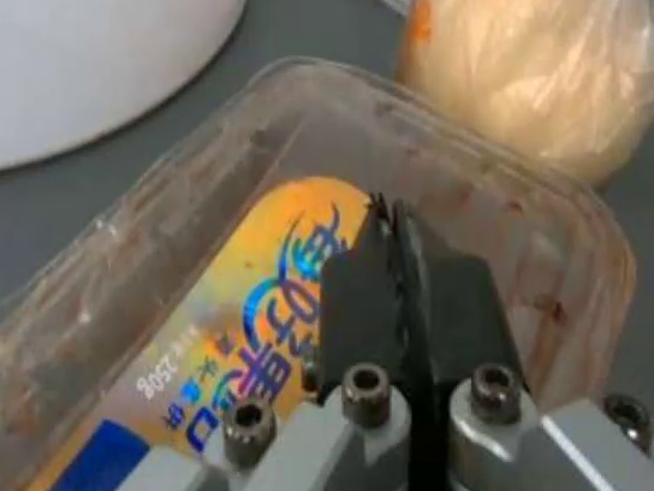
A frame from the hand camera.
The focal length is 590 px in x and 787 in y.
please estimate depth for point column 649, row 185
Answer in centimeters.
~19.0 centimeters
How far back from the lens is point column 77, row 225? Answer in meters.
~0.188 meters
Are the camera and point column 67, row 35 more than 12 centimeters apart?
Yes
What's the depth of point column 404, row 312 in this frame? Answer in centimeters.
~11.4 centimeters
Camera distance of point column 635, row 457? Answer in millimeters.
~72 millimeters
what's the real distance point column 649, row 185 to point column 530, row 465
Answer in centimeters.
~13.8 centimeters
